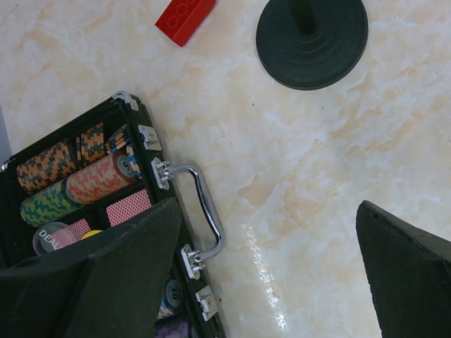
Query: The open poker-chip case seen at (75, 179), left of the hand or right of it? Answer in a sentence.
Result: The side of the gripper that the open poker-chip case seen at (75, 179) is on is the left.
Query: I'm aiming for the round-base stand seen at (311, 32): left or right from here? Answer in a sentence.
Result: In this image, the round-base stand seen at (311, 32) sits on the gripper's right.
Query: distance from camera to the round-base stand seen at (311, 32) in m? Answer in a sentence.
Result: In this image, the depth of the round-base stand seen at (311, 32) is roughly 0.285 m.
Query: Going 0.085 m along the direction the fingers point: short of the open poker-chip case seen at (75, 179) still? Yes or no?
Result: Yes
